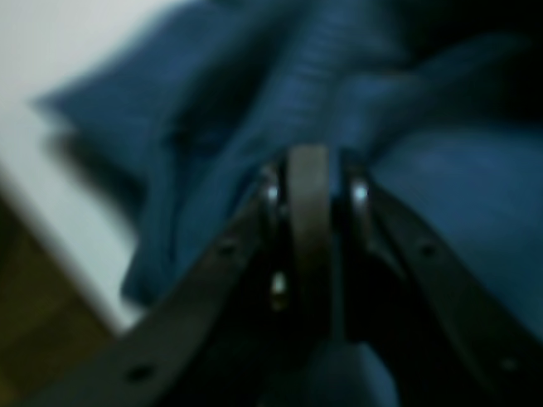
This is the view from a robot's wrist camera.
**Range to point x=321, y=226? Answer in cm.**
From where the picture was taken, point x=321, y=226 is about 9.6 cm away.

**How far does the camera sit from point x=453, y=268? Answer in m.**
From the lens, point x=453, y=268 is about 0.073 m away.

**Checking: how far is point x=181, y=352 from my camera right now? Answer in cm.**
Point x=181, y=352 sits 6.2 cm from the camera.

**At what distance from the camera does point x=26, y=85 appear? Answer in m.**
Relative to the camera, point x=26, y=85 sits at a depth of 0.189 m.

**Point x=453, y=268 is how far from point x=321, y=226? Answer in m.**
distance from point x=321, y=226 to point x=453, y=268 is roughly 0.031 m

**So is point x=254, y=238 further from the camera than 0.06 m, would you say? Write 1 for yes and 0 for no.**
1

